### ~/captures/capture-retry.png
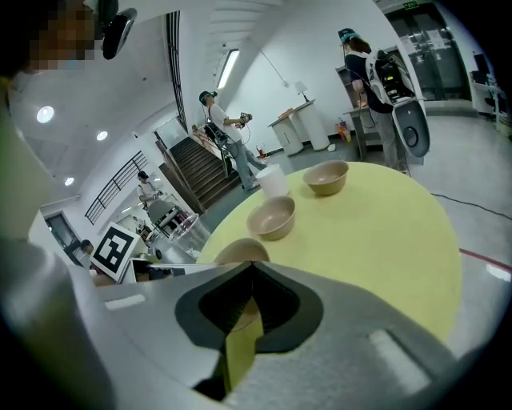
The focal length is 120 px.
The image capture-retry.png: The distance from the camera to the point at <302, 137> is 222 cm.
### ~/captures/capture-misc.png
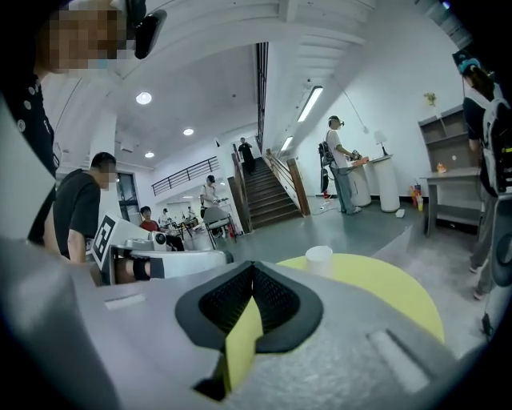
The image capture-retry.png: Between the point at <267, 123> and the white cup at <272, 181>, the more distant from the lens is the point at <267, 123>.
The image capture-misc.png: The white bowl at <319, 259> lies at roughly 29 cm from the camera.
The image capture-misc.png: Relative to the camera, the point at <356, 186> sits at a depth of 173 cm.
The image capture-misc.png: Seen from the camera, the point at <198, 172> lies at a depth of 641 cm.
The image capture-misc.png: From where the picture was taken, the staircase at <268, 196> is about 345 cm away.
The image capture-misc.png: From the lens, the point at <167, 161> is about 632 cm away.
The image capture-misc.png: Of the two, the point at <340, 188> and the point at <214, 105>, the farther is the point at <214, 105>.
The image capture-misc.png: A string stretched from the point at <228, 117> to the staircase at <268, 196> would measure 532 cm.
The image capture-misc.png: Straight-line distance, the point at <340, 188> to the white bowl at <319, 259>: 199 cm.
